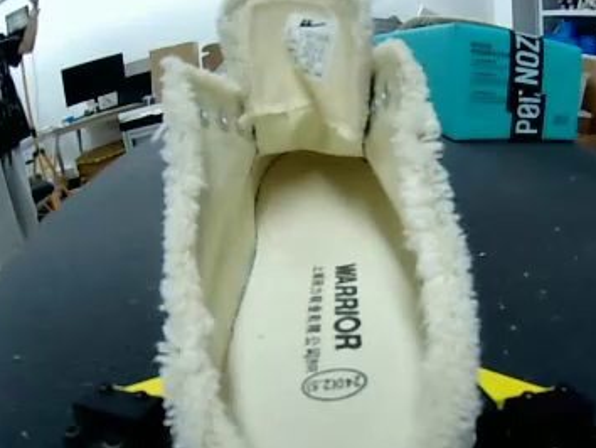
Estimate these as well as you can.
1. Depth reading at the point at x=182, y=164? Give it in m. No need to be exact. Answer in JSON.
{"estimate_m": 0.10}
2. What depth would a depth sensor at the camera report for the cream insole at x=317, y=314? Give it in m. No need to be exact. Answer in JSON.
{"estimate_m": 0.11}
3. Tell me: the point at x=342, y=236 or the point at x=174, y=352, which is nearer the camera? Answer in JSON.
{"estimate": "point at x=174, y=352"}
